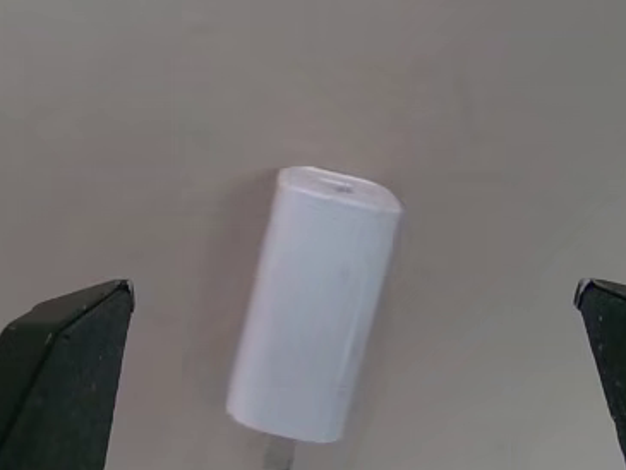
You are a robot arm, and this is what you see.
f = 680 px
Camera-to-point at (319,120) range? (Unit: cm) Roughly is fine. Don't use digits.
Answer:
fourteen centimetres
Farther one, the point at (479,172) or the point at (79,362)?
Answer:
the point at (479,172)
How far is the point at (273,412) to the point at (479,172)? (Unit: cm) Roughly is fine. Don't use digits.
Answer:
six centimetres
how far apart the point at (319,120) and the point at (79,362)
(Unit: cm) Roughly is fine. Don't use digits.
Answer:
eight centimetres
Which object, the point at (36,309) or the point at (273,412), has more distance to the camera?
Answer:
the point at (273,412)
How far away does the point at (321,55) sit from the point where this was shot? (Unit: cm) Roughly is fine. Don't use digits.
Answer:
fourteen centimetres
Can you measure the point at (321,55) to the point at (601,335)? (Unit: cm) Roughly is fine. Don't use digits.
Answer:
eight centimetres
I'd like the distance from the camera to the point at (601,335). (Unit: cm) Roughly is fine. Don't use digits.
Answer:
ten centimetres
